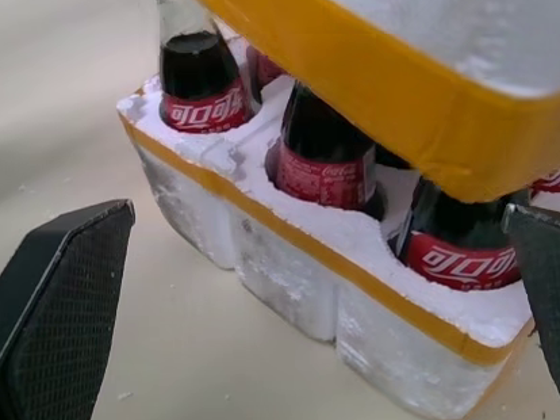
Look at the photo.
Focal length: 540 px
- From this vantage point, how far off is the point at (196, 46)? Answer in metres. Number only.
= 0.290
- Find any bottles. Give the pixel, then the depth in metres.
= (198, 77), 0.298 metres
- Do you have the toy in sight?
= No
